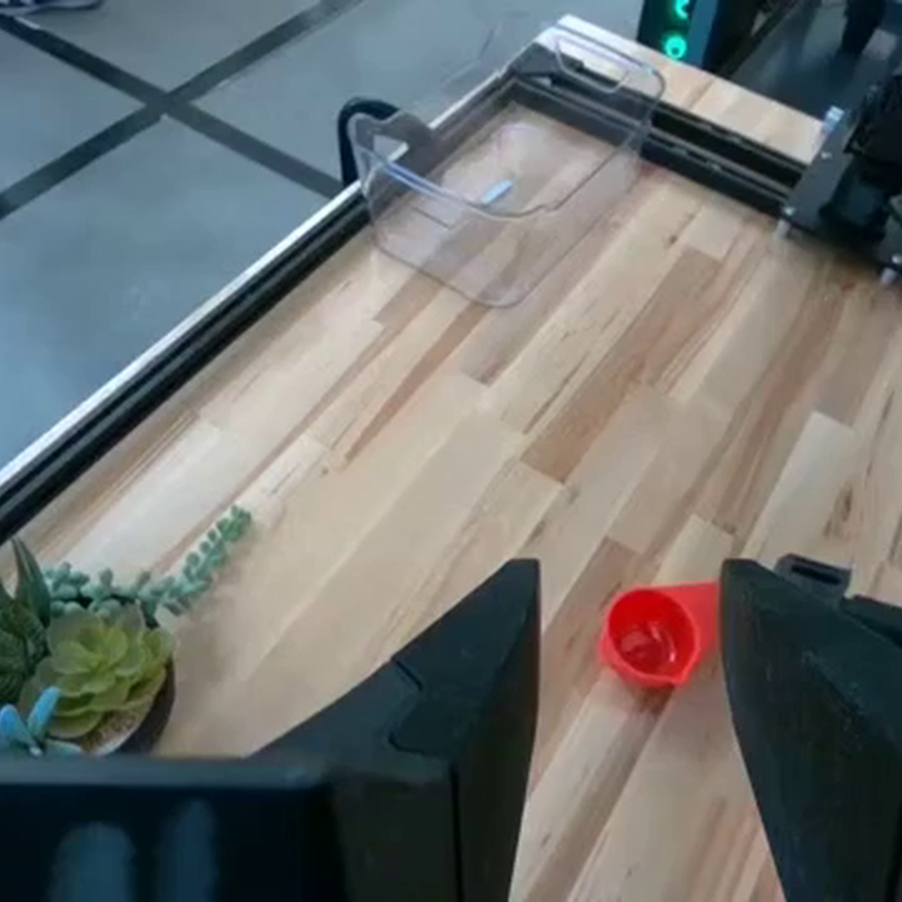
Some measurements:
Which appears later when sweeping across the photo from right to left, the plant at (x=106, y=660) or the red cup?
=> the plant
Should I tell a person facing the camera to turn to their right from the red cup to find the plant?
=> yes
